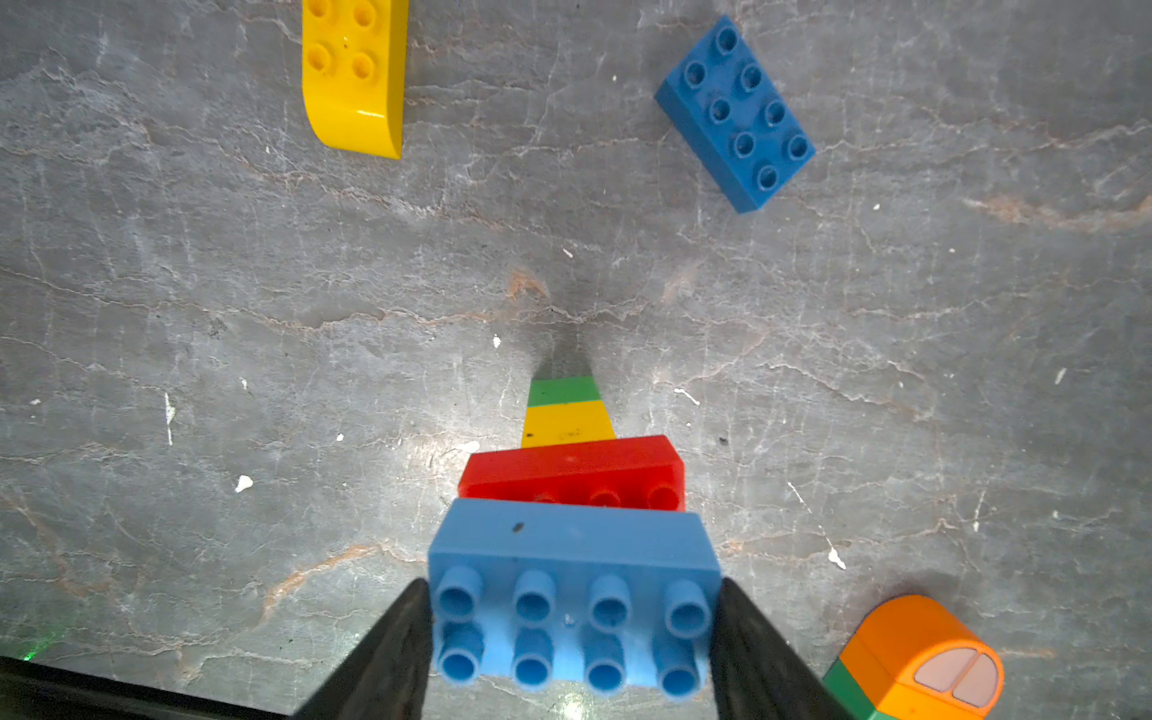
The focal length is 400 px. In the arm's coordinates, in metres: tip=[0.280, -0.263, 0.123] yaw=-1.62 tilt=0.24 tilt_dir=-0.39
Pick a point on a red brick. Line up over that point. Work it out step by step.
Red brick: at (574, 467)
Spot straight below the gripper: (571, 593)
Gap right in the image ≈ 0.003 m
Gap up in the image ≈ 0.017 m
Image right, in the arm's axes = (cos(yaw), sin(yaw)) = (cos(-1.62), sin(-1.62)) = (-0.049, -0.999)
Image up, in the arm's axes = (-sin(yaw), cos(yaw)) = (0.999, -0.049)
Move = gap right × image right + gap up × image up = 0.003 × (-0.049, -0.999) + 0.017 × (0.999, -0.049) = (0.017, -0.004) m
New position = tip + move = (0.280, -0.263) + (0.017, -0.004) = (0.297, -0.267) m
Distance to move = √(0.017² + (-0.004)²) = 0.017 m
Lined up before moving (within 0.02 m)? 0.017 < 0.02, so yes
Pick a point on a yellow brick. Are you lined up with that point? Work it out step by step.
Yellow brick: at (567, 423)
Spot straight below the gripper: (571, 593)
Gap right in the image ≈ 0.003 m
Gap up in the image ≈ 0.015 m
Image right, in the arm's axes = (cos(yaw), sin(yaw)) = (cos(-1.62), sin(-1.62)) = (-0.049, -0.999)
Image up, in the arm's axes = (-sin(yaw), cos(yaw)) = (0.999, -0.049)
Move = gap right × image right + gap up × image up = 0.003 × (-0.049, -0.999) + 0.015 × (0.999, -0.049) = (0.015, -0.004) m
New position = tip + move = (0.280, -0.263) + (0.015, -0.004) = (0.295, -0.267) m
Distance to move = √(0.015² + (-0.004)²) = 0.016 m
Lined up (within 0.02 m)? 0.016 < 0.02, so yes
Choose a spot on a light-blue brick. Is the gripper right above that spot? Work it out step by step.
Light-blue brick: at (574, 542)
Spot straight below the gripper: (571, 593)
Gap right in the image ≈ 0.000 m
Gap up in the image ≈ 0.015 m
Image right, in the arm's axes = (cos(yaw), sin(yaw)) = (cos(-1.62), sin(-1.62)) = (-0.049, -0.999)
Image up, in the arm's axes = (-sin(yaw), cos(yaw)) = (0.999, -0.049)
Move = gap right × image right + gap up × image up = 0.000 × (-0.049, -0.999) + 0.015 × (0.999, -0.049) = (0.015, -0.001) m
New position = tip + move = (0.280, -0.263) + (0.015, -0.001) = (0.295, -0.264) m
Distance to move = √(0.015² + (-0.001)²) = 0.015 m
Lined up (within 0.02 m)? 0.015 < 0.02, so yes
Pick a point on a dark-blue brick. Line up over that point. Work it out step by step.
Dark-blue brick: at (735, 112)
Spot straight below the gripper: (571, 593)
Gap right in the image ≈ 0.076 m
Gap up in the image ≈ 0.126 m
Image right, in the arm's axes = (cos(yaw), sin(yaw)) = (cos(-1.62), sin(-1.62)) = (-0.049, -0.999)
Image up, in the arm's axes = (-sin(yaw), cos(yaw)) = (0.999, -0.049)
Move = gap right × image right + gap up × image up = 0.076 × (-0.049, -0.999) + 0.126 × (0.999, -0.049) = (0.122, -0.082) m
New position = tip + move = (0.280, -0.263) + (0.122, -0.082) = (0.402, -0.345) m
Distance to move = √(0.122² + (-0.082)²) = 0.147 m
Lined up before moving (within 0.02 m)? 0.147 ≥ 0.02, so no
